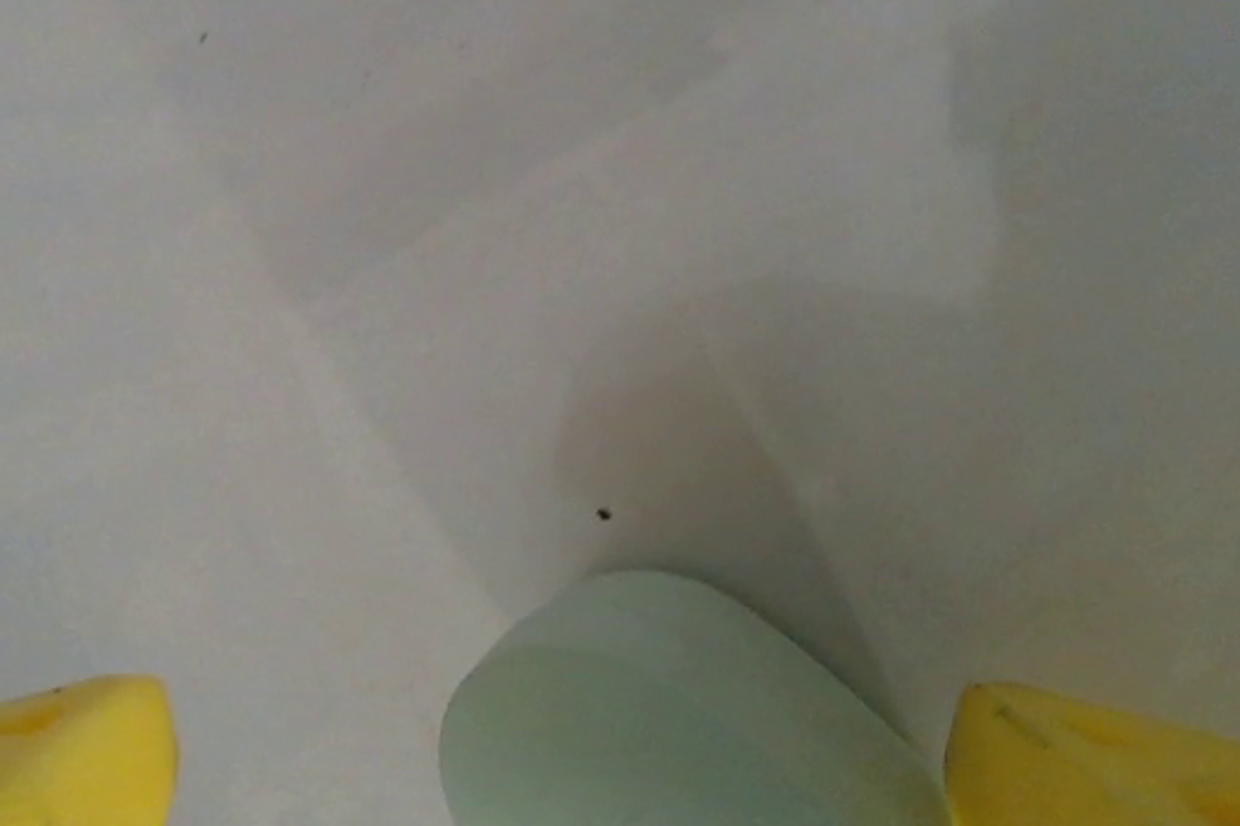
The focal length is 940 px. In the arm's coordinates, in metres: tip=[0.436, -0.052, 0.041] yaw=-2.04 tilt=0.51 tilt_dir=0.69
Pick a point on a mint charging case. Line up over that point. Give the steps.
Mint charging case: at (696, 781)
Where the gripper would land: (560, 723)
Error right in the image ≈ 0.015 m
Error up in the image ≈ -0.001 m
Image right, in the arm's axes = (cos(yaw), sin(yaw)) = (cos(-2.04), sin(-2.04)) = (-0.452, -0.892)
Image up, in the arm's axes = (-sin(yaw), cos(yaw)) = (0.892, -0.452)
Move = error right × image right + error up × image up = 0.015 × (-0.452, -0.892) + (-0.001) × (0.892, -0.452) = (-0.008, -0.013) m
Target = tip + move = (0.436, -0.052) + (-0.008, -0.013) = (0.428, -0.065) m
Length of the move = √((-0.008)² + (-0.013)²) = 0.015 m
Already lined up (within 0.02 m)? 0.015 < 0.02, so yes
